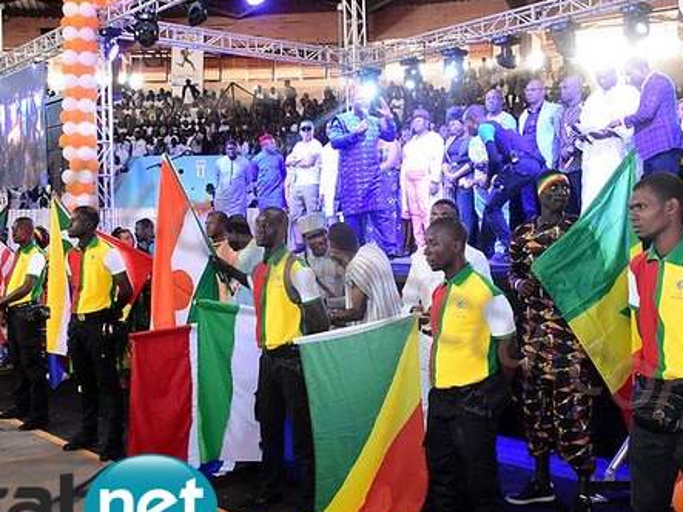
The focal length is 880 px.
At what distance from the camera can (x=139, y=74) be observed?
3267cm

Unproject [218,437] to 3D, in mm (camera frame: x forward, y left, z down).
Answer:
(5839, 819, 1204)

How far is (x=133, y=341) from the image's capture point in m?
5.67

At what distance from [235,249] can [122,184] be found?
1073cm

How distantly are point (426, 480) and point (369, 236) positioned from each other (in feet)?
20.9

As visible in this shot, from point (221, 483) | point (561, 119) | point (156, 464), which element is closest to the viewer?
point (156, 464)

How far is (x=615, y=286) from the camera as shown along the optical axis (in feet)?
13.8

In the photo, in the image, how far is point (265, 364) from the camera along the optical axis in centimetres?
526

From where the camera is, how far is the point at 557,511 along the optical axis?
5.07m

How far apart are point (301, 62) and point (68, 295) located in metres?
9.60

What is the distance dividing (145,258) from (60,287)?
1.00 m

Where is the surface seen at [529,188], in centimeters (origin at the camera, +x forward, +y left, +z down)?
(928, -198, -71)

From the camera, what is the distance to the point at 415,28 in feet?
90.9

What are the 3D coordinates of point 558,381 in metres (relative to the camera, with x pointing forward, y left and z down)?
(4.79, -1.19, 0.69)

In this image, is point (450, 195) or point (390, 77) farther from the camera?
point (390, 77)

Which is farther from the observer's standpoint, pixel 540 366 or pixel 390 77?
pixel 390 77

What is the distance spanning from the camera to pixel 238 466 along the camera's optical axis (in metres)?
6.12

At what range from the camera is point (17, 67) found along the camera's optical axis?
1645 cm

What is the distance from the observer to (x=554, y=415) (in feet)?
15.9

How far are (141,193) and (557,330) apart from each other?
42.2 ft

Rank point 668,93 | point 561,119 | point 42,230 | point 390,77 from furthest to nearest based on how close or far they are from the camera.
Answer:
point 390,77 > point 42,230 > point 561,119 > point 668,93

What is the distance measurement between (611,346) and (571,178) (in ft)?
17.8
